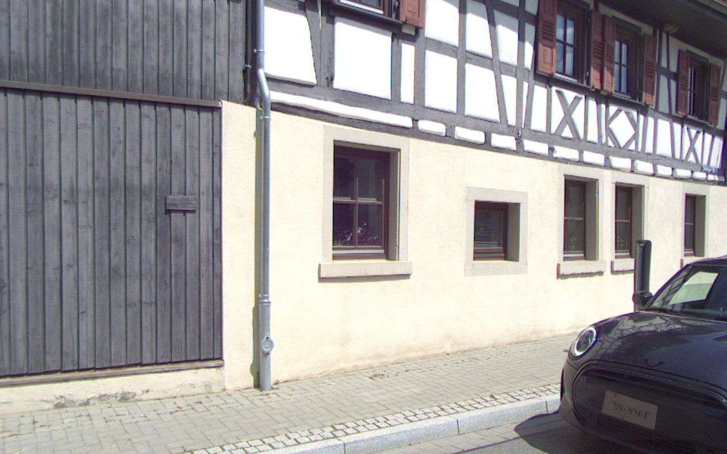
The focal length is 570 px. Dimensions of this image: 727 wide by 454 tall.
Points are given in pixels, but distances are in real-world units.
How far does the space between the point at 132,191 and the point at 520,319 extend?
17.7 ft

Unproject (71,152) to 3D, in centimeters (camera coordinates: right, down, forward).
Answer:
(-239, -59, 446)

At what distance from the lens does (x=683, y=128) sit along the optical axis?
1190cm

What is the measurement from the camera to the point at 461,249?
7.09m

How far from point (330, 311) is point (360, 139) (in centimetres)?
178

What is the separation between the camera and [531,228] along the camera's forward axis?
26.3 feet

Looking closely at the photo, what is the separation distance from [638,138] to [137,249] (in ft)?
30.3

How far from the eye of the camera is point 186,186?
4.91 metres

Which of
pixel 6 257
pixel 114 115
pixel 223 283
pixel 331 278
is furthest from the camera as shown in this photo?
pixel 331 278

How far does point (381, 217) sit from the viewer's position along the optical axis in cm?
648

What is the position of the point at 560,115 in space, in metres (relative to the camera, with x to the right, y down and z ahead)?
(2.98, -1.63, 9.01)

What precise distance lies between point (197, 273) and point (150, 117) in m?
1.36

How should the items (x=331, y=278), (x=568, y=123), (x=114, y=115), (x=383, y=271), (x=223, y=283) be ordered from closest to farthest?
(x=114, y=115)
(x=223, y=283)
(x=331, y=278)
(x=383, y=271)
(x=568, y=123)

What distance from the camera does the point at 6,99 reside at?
423 cm

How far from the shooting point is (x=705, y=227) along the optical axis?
12281mm

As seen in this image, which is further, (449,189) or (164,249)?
(449,189)

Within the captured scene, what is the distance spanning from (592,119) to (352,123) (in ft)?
16.7

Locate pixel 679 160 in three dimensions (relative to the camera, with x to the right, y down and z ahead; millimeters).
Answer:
(6134, -1231, 11726)

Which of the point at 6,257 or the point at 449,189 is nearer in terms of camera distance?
the point at 6,257

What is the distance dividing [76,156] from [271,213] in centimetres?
178

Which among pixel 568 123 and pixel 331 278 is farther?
pixel 568 123

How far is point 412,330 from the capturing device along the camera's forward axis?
21.6ft

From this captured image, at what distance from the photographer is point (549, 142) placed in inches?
342
